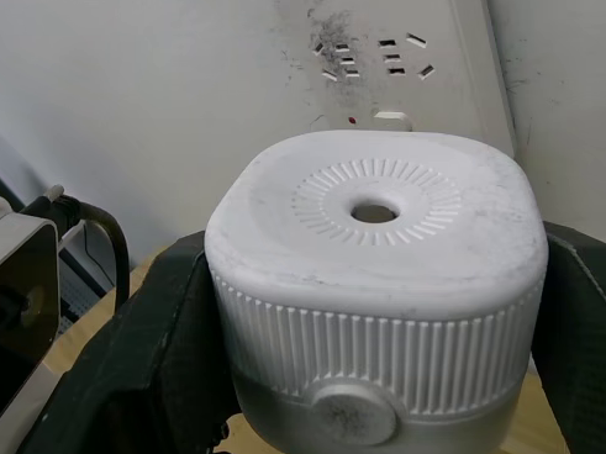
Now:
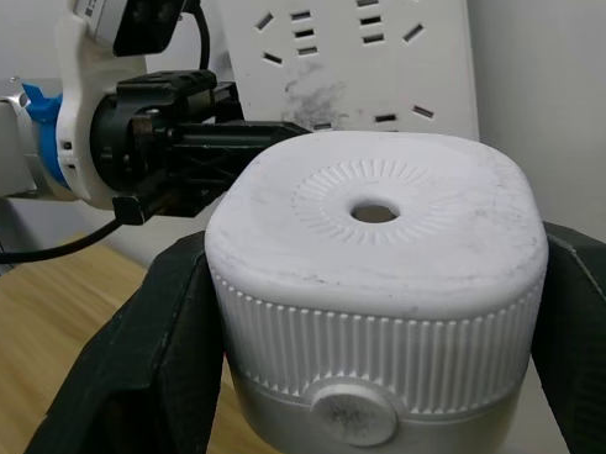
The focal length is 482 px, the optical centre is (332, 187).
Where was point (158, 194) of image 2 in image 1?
moved
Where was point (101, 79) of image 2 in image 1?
moved
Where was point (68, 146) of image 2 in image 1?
moved
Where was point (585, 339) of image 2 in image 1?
on the gripper
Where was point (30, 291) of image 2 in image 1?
hidden
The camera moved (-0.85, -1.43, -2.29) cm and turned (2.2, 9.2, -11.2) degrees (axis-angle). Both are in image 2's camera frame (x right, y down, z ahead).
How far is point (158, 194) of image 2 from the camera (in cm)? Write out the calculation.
Same point in image 1: it moved, so can't triangulate
Estimated depth ≈ 18.2 cm
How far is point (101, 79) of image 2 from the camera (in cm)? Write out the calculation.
Same point in image 1: it moved, so can't triangulate
Estimated depth ≈ 19.3 cm
